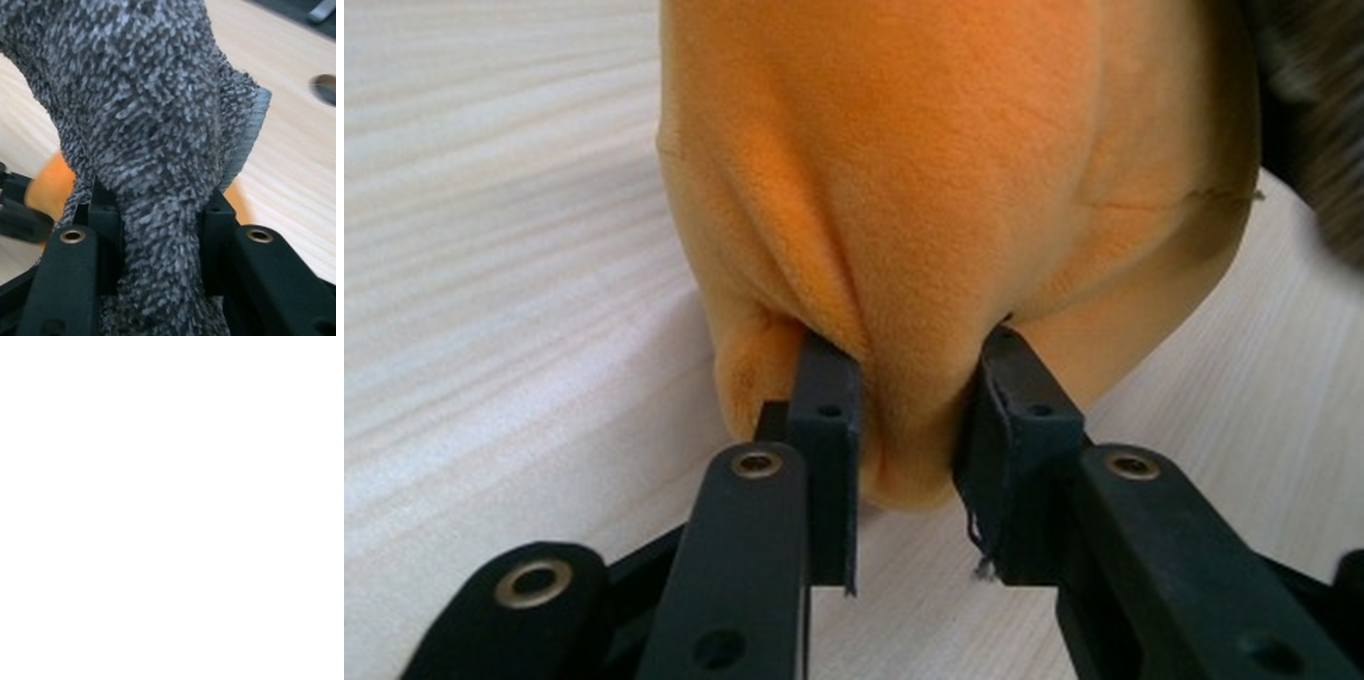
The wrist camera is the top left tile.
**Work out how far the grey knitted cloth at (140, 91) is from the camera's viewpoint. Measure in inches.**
2.8 in

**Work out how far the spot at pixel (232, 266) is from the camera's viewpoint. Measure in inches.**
2.9 in

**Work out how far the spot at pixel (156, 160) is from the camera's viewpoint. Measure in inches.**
3.0 in

